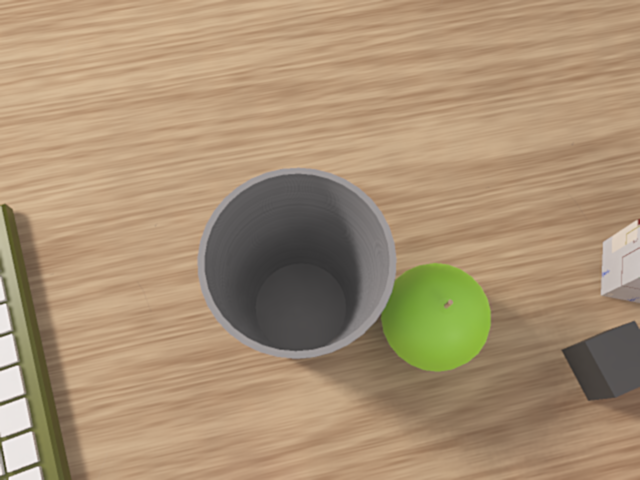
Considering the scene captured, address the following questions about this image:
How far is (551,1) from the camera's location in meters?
0.435

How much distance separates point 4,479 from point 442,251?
28.4 cm

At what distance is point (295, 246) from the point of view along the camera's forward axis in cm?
33.9

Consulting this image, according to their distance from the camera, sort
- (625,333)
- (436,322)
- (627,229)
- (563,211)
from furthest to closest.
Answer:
(563,211) → (627,229) → (625,333) → (436,322)

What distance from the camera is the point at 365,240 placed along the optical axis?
0.287m

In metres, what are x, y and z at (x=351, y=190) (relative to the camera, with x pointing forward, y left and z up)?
(0.266, -0.015, 0.023)

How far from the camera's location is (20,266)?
0.353 metres

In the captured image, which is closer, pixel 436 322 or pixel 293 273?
pixel 436 322

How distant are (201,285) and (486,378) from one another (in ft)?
0.623

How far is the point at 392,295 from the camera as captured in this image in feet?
1.046

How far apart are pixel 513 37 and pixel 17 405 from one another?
1.335 feet

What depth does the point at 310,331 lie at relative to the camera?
1.144 ft

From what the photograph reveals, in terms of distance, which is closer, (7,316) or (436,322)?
(436,322)

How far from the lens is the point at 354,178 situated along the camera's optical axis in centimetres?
38.6

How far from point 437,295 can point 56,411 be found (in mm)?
227

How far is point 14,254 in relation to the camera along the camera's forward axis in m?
0.352

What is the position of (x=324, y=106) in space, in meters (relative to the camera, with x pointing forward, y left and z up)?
(0.403, -0.003, 0.093)
